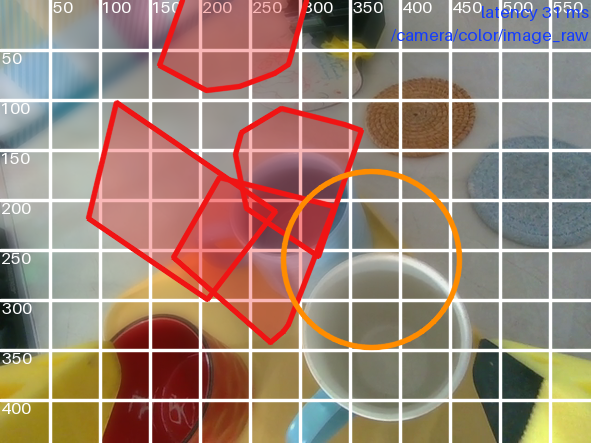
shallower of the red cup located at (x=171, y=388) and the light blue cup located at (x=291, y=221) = red cup
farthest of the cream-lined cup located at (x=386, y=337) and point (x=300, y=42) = point (x=300, y=42)
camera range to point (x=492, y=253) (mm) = 287
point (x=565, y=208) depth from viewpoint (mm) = 283
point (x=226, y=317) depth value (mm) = 320
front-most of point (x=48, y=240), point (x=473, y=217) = point (x=473, y=217)
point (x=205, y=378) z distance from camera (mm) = 292
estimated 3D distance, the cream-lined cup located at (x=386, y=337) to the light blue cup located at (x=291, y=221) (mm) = 132
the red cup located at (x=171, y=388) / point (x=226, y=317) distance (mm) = 70
